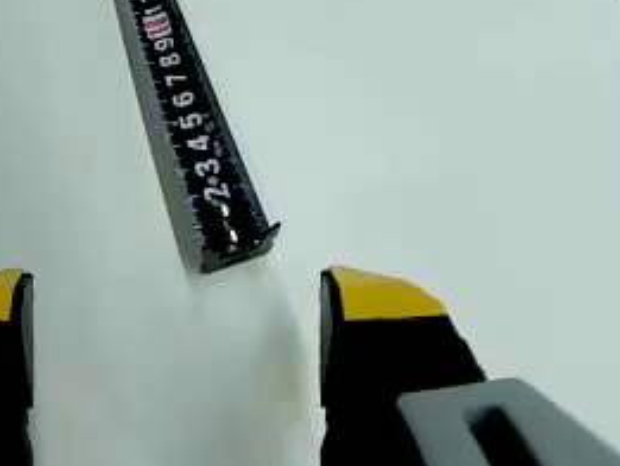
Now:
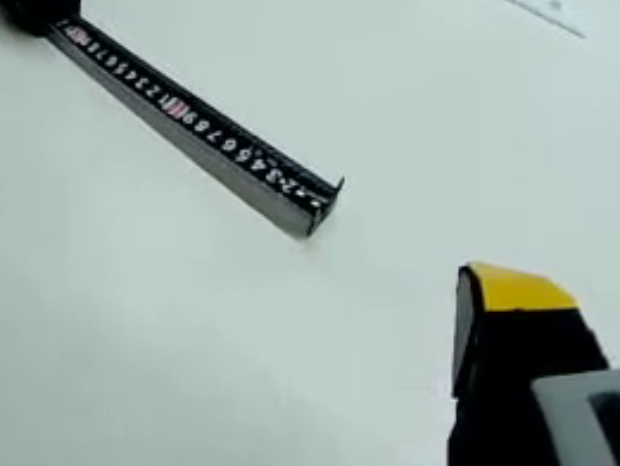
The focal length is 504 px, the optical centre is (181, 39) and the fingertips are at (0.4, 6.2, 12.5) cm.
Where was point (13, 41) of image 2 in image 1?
out of view
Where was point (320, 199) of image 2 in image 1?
[245, 233]
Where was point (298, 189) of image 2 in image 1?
[225, 202]
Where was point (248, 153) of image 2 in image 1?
[197, 120]
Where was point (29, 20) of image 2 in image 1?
out of view
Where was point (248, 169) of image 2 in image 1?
[181, 144]
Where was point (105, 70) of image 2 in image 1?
out of view
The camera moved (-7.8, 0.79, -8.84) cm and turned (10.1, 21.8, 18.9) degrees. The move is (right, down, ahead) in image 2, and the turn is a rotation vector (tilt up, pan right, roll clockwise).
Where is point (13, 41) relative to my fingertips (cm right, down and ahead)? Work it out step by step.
Match in image 1: out of view, so can't triangulate
Estimated depth ≈ 34.5 cm
Right of the camera ≈ -12.0 cm
Down from the camera ≈ 0.2 cm
From the fingertips = (right, down, depth) - fingertips = (-12.0, 0.2, 34.5) - (0.4, 6.2, 12.5) = (-12.4, -6.0, 22.0) cm
Between the fingers? no
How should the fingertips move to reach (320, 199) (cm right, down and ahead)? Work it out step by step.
Match in image 1: (245, 233)
Lens distortion: significant, but it mostly cancels in the depth
With the camera's turn undone = (245, 233) rotated by (-10.1, -21.8, -18.9) degrees = (132, 341)
Shift in x = 132 - 320 = -188 px
Pixels from centre = 132 - 181 = -49 px
Depth = (focal length * move right - pixels from centre * move ahead) / shift = (504 * (-7.8) - (-49) * (-8.84)) / (-188) = (-3931.2 - 433.16) / (-188) = -4364.36 / (-188) = 23.2 cm
Right of the camera ≈ 6.8 cm
Down from the camera ≈ 7.8 cm
From the fingertips = (right, down, depth) - fingertips = (6.8, 7.8, 23.2) - (0.4, 6.2, 12.5) = (6.4, 1.6, 10.7) cm
Between the fingers? no
